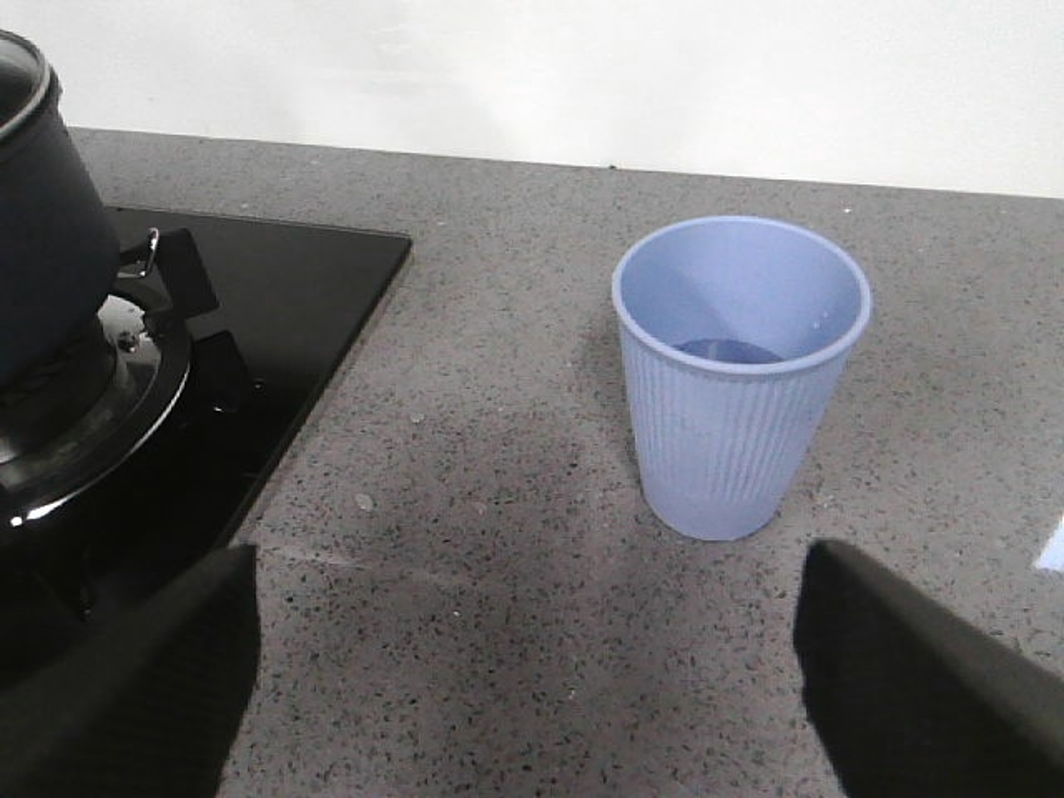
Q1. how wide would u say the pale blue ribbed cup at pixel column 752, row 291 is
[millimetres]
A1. 74 mm

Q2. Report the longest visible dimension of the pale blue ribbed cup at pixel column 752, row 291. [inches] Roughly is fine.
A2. 5 in

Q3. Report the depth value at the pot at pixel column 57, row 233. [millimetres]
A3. 312 mm

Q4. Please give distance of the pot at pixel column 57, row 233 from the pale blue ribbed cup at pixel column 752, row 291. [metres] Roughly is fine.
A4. 0.27 m

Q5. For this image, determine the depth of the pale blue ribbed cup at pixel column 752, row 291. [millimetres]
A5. 314 mm

